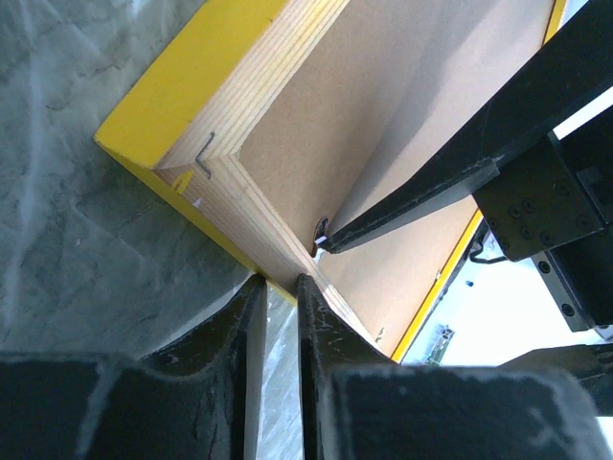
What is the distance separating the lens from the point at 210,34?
8.4cm

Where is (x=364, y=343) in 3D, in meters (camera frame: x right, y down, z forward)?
(0.012, 0.024, 0.086)

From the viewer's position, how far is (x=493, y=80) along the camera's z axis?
289mm

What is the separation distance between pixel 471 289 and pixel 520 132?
3.427ft

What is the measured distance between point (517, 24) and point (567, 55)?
188mm

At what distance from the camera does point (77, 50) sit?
0.073m

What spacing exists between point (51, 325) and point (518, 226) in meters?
0.171

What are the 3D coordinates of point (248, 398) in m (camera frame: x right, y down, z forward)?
(-0.013, 0.038, 0.093)

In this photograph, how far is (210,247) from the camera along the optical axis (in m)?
0.129

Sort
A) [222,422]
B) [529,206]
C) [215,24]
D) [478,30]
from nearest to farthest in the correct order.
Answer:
[222,422], [215,24], [529,206], [478,30]

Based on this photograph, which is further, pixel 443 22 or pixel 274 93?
pixel 443 22

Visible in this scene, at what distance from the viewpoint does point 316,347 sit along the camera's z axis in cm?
8.2

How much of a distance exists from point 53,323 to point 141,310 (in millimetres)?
25

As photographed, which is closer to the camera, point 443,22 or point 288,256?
point 288,256

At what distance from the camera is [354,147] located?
15.8 cm

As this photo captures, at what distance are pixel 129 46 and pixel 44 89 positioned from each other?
0.061 ft

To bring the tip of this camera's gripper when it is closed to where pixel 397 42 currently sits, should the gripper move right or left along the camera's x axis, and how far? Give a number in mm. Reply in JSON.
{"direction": "right", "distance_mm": 42}

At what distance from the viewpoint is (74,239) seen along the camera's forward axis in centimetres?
8.9

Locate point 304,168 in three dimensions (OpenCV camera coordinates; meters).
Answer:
(-0.001, -0.020, 0.134)

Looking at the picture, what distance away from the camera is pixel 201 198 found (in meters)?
0.086

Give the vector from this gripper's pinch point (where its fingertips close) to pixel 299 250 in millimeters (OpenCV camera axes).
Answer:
(7, -12, -14)

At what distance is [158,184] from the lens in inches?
3.37

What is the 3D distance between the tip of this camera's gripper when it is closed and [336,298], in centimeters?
4.5

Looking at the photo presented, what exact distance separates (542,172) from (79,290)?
16.0cm

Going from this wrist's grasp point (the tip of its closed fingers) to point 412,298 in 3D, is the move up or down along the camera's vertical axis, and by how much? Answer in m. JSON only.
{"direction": "down", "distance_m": 0.048}

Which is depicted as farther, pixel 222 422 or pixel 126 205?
pixel 126 205

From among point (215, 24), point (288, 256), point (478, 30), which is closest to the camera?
point (215, 24)
